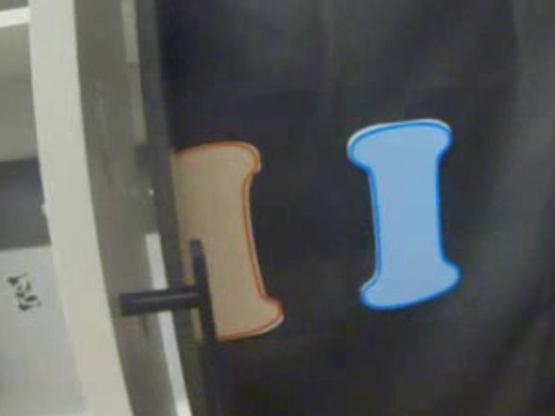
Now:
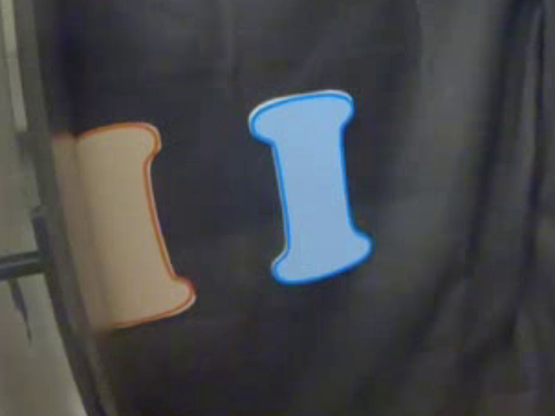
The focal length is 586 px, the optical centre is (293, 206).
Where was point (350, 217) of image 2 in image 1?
[441, 246]
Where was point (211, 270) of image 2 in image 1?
[301, 291]
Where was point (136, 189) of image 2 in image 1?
[234, 208]
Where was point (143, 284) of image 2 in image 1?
[234, 302]
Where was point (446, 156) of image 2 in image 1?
[538, 189]
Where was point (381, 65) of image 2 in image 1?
[479, 95]
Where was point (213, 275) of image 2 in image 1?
[302, 296]
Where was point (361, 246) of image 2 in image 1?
[450, 276]
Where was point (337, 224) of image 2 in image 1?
[428, 253]
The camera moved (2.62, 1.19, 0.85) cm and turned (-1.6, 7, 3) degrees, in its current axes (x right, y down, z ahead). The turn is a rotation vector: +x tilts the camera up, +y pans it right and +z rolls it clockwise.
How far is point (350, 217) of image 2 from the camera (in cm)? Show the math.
Match in image 1: (441, 246)
Lens distortion: too large to triangulate
Depth by eye ≈ 67.6 cm
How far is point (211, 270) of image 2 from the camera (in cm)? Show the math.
Match in image 1: (301, 291)
Lens distortion: too large to triangulate
Depth by eye ≈ 66.4 cm
